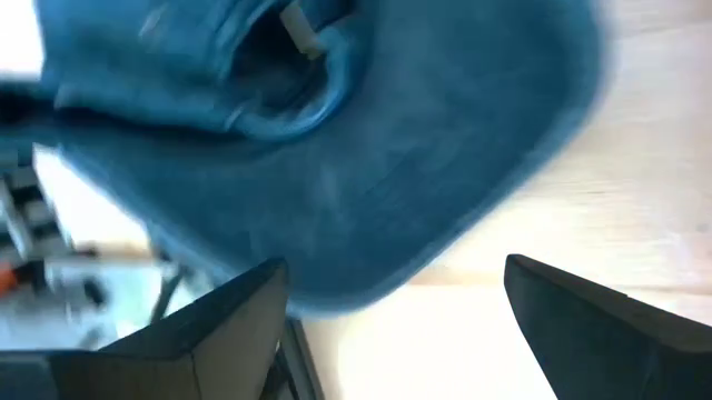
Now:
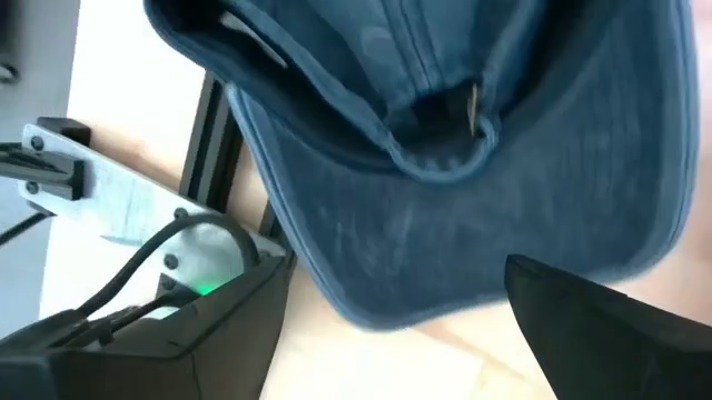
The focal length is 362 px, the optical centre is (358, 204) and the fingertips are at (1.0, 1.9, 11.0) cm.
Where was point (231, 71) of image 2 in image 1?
[51, 138]
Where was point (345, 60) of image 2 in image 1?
[148, 62]
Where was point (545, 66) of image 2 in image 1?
out of view
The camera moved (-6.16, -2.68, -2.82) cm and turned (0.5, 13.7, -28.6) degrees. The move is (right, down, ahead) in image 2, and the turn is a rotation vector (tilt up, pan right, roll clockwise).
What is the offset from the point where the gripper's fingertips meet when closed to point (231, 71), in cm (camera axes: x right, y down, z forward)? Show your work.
Match in image 1: (51, 138)
Lens distortion: small
Corrected for the turn = (51, 138) rotated by (-0.5, -13.7, 28.6) degrees = (-36, -76)
Shift in x = -36 - 231 = -267 px
Pixels from centre = -36 - 358 = -394 px
Depth = (focal length * move right - pixels from centre * move ahead) / shift = (362 * (-6.16) - (-394) * (-2.82)) / (-267) = (-2229.92 - 1111.08) / (-267) = -3341 / (-267) = 12.5 cm
Right of the camera = (x - centre x) * depth / focal length = (231 - 358) * 12.5 / 362 = -4.4 cm
Down from the camera = (y - centre y) * depth / focal length = (71 - 204) * 12.5 / 362 = -4.6 cm
From the fingertips = (right, down, depth) - fingertips = (-4.4, -4.6, 12.5) - (1.0, 1.9, 11.0) = (-5.4, -6.5, 1.5) cm
Between the fingers? no
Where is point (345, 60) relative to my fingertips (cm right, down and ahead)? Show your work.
Match in image 1: (148, 62)
Lens distortion: small
Corrected for the turn = (148, 62) rotated by (-0.5, -13.7, 28.6) degrees = (134, -76)
Shift in x = 134 - 345 = -211 px
Pixels from centre = 134 - 358 = -224 px
Depth = (focal length * move right - pixels from centre * move ahead) / shift = (362 * (-6.16) - (-224) * (-2.82)) / (-211) = (-2229.92 - 631.68) / (-211) = -2861.6 / (-211) = 13.6 cm
Right of the camera = (x - centre x) * depth / focal length = (345 - 358) * 13.6 / 362 = -0.5 cm
Down from the camera = (y - centre y) * depth / focal length = (60 - 204) * 13.6 / 362 = -5.4 cm
From the fingertips = (right, down, depth) - fingertips = (-0.5, -5.4, 13.6) - (1.0, 1.9, 11.0) = (-1.5, -7.3, 2.6) cm
Between the fingers? no
